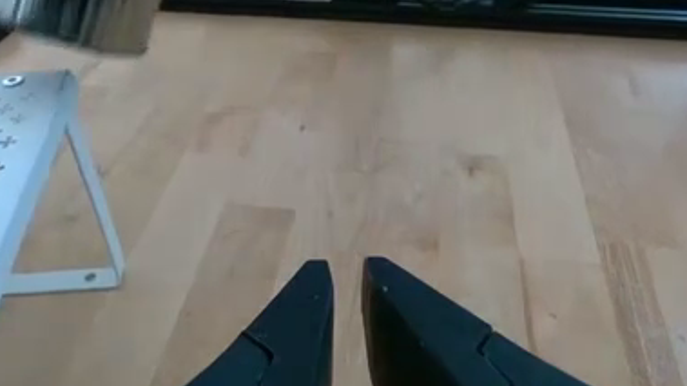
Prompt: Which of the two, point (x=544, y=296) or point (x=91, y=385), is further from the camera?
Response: point (x=544, y=296)

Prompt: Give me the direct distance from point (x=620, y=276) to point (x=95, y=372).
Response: approximately 11.7 inches

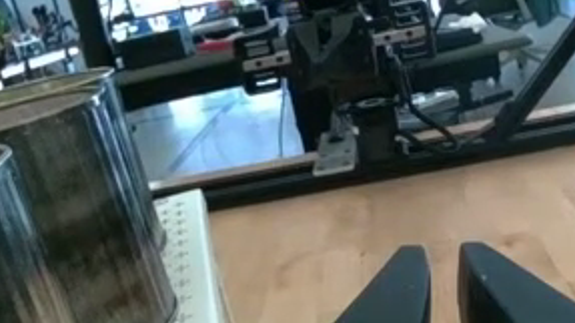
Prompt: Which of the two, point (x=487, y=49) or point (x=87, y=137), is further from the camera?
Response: point (x=487, y=49)

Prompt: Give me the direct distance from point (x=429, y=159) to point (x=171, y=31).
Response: approximately 24.4 inches

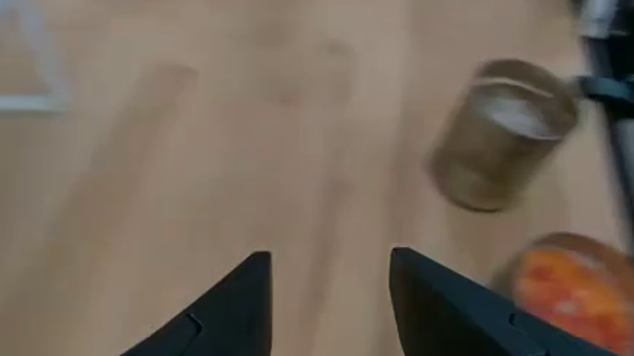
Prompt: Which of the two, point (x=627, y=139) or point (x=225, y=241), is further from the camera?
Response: point (x=627, y=139)

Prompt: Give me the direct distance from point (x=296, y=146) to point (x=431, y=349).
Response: approximately 12.3 inches

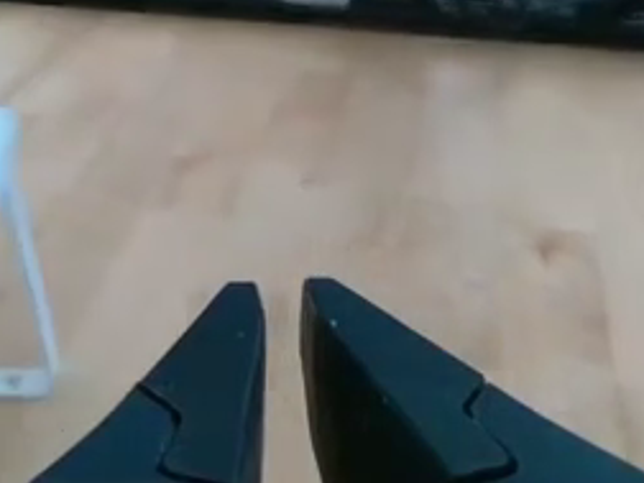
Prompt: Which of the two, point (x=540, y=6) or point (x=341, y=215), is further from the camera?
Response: point (x=540, y=6)

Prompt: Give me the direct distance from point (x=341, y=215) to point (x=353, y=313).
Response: approximately 14.1 inches

